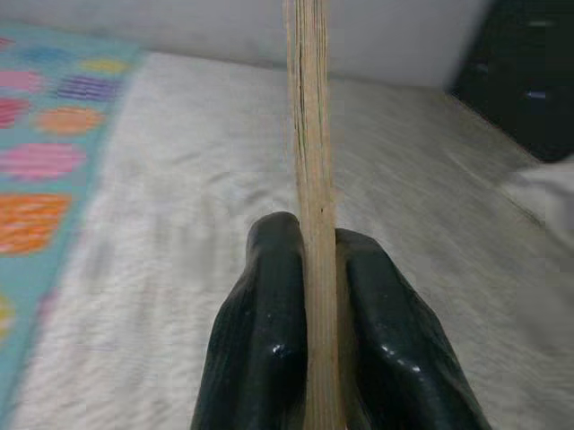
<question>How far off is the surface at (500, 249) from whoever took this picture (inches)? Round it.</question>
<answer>Around 29 in.</answer>
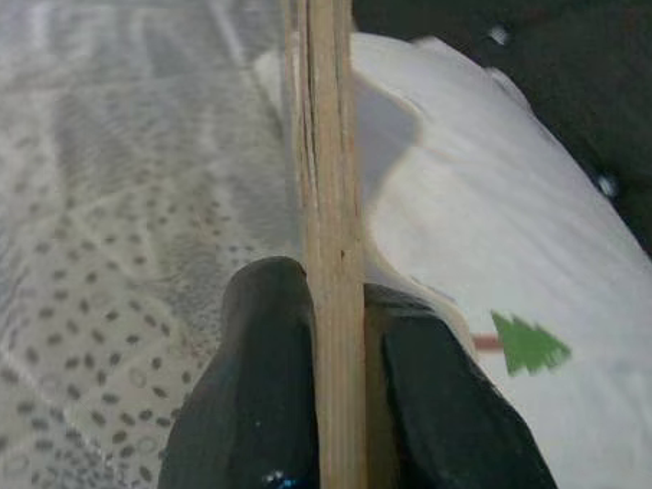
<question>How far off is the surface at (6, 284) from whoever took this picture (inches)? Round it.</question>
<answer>Around 11 in.</answer>
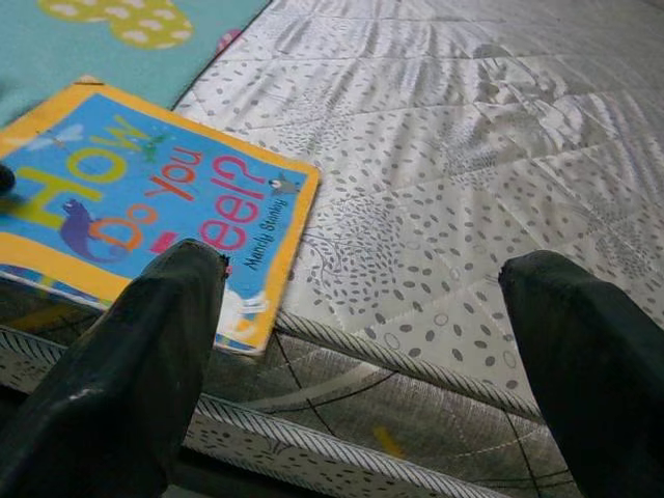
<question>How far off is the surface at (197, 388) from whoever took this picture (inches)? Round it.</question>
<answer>Around 3 in.</answer>
